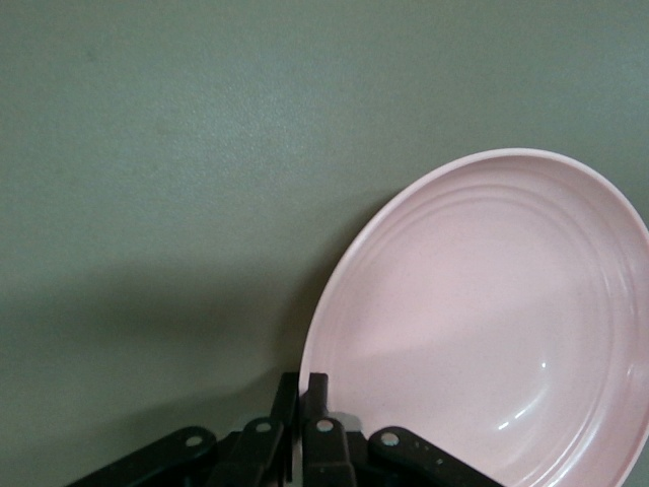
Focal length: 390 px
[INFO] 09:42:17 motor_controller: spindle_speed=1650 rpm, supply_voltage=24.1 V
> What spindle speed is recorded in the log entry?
The recorded spindle speed is 1650 rpm.
> Which is nearer to the camera, would you say: the spot at pixel (330, 375) or the spot at pixel (553, 241)?
the spot at pixel (330, 375)
> What distance is the spot at pixel (167, 178) from the camera at in centimetres? Round it.
16cm
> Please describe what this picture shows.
A black robotic gripper is holding the rim of a round, pale pink plate above a plain greyish-green surface.
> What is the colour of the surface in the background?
The surface is greyish-green.
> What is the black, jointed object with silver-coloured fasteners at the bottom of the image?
A gripper
> what is distance of the pink plate near (487, 325) to the camera
Measure in centimetres. Round it.
19cm
> I'm trying to tell which is farther from the camera, the spot at pixel (599, 42) or the spot at pixel (486, 164).
the spot at pixel (599, 42)
